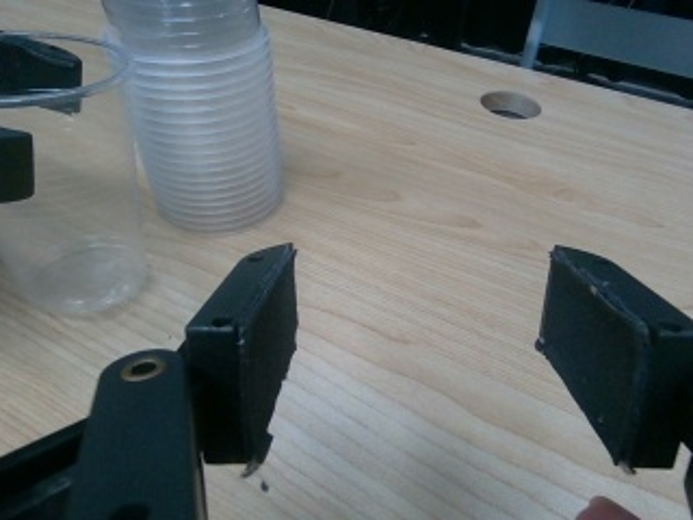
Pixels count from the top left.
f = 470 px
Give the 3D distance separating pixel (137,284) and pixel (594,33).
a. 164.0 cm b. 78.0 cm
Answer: a.
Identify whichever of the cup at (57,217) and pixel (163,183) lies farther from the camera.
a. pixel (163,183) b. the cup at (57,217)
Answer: a.
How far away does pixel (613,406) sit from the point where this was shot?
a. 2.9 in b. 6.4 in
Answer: a.
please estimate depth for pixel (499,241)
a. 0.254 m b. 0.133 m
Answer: a.
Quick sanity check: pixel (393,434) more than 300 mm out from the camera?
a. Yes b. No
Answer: b.
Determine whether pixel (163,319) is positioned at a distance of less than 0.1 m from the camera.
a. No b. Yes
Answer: a.
